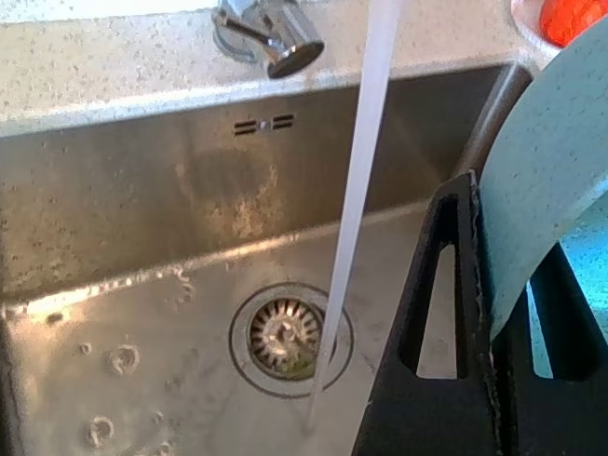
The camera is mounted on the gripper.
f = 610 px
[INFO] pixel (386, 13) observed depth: 24.9 centimetres
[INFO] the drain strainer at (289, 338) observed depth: 61.2 centimetres
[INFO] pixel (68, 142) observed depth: 47.0 centimetres
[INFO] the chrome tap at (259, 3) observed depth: 43.9 centimetres
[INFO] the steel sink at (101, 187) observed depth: 51.8 centimetres
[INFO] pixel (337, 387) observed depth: 58.6 centimetres
